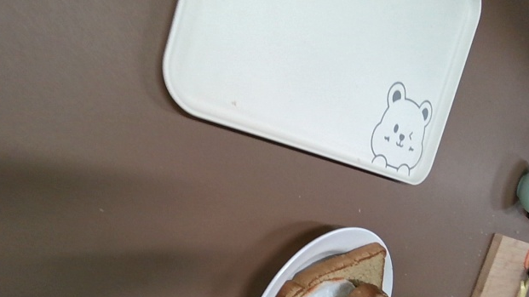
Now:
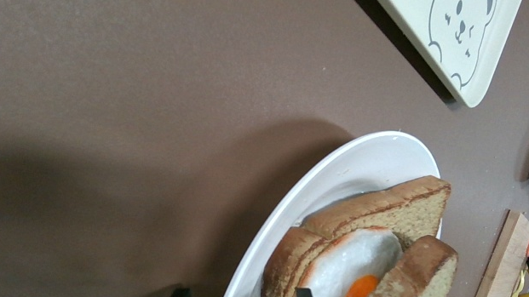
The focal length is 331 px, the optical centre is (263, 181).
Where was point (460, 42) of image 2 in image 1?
[402, 146]
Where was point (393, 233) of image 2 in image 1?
[348, 280]
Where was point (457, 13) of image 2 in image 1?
[395, 131]
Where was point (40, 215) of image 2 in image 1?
[174, 292]
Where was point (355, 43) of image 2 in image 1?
[318, 177]
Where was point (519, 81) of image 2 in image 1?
[475, 143]
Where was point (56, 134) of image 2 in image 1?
[180, 261]
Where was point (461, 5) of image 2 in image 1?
[397, 126]
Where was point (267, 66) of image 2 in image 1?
[266, 207]
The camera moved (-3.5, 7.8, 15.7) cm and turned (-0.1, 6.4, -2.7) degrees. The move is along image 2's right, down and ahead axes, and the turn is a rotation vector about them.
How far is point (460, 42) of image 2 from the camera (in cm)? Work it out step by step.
Same point in image 1: (402, 146)
Lens distortion: small
Corrected for the turn = (402, 146) rotated by (0.1, -6.4, 2.7) degrees = (362, 152)
Parallax in y = 152 - 42 = 110 px
Pixels from centre = 152 - 181 = -29 px
Depth = (focal length * move down - pixels from centre * move ahead) / parallax = (331 * 7.8 - (-29) * 15.7) / 110 = (2581.8 - (-455.3)) / 110 = 3037.1 / 110 = 27.6 cm
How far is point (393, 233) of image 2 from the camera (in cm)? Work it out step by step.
Same point in image 1: (348, 280)
Lens distortion: small
Corrected for the turn = (348, 280) rotated by (0.1, -6.4, 2.7) degrees = (305, 280)
Parallax in x = 305 - 393 = -88 px
Pixels from centre = 305 - 263 = 42 px
Depth = (focal length * move right - pixels from centre * move ahead) / parallax = (331 * (-3.5) - 42 * 15.7) / (-88) = (-1158.5 - 659.4) / (-88) = -1817.9 / (-88) = 20.7 cm
